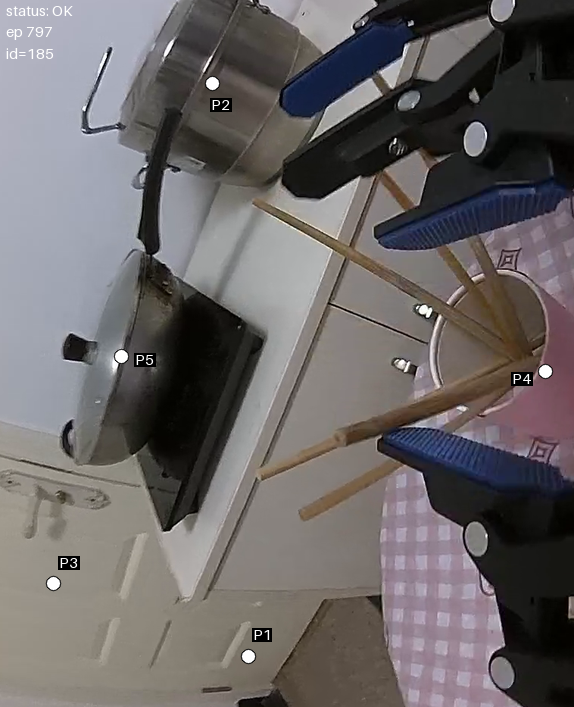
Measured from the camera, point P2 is 49.1 cm away.
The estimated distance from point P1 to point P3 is 72.9 cm.
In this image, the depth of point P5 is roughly 50.5 cm.
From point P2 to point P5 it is 34.1 cm.
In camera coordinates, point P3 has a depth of 95.4 cm.
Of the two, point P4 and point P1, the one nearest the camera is point P4.
